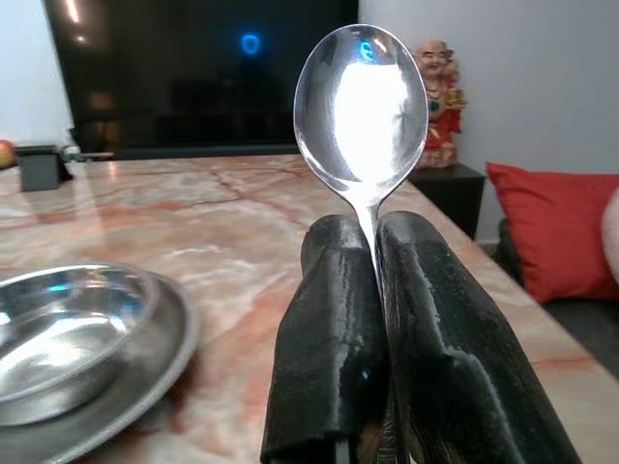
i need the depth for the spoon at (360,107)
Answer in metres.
0.12m
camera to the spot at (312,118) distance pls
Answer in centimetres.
12cm
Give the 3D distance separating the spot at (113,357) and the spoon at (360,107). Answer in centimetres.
20cm
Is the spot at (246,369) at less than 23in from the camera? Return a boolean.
True
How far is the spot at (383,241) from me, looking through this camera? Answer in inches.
3in
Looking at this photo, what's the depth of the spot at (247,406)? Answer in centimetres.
24cm
